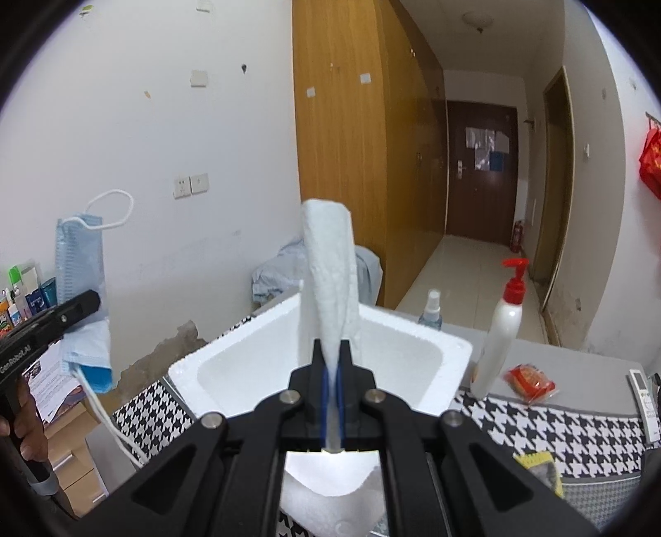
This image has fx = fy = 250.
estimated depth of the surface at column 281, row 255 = 149 centimeters
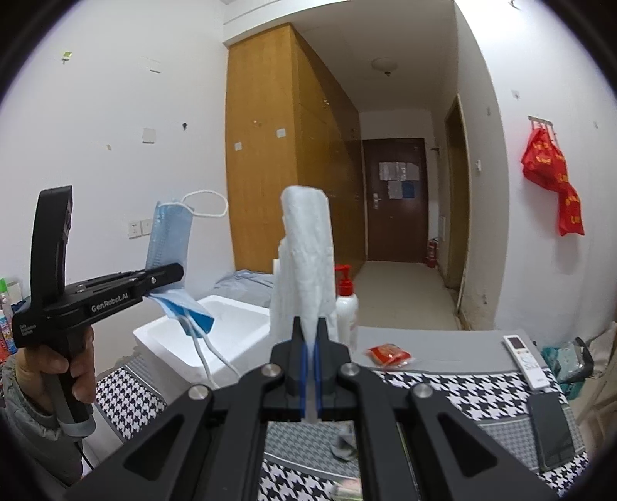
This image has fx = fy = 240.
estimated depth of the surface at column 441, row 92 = 196 centimeters
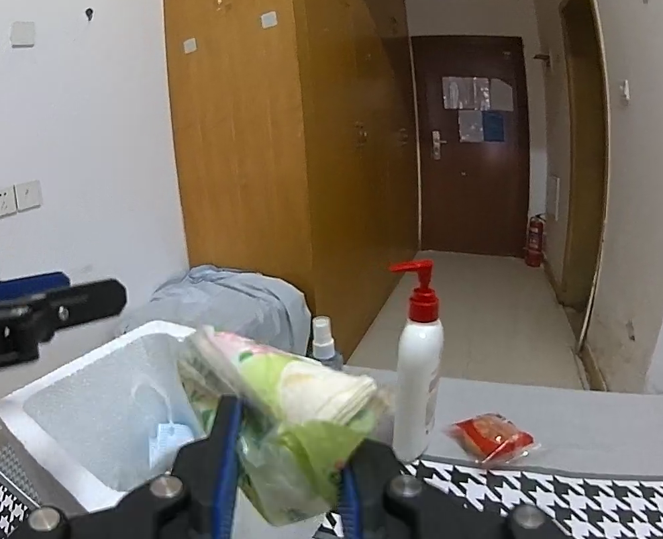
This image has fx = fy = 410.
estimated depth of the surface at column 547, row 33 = 258 centimeters
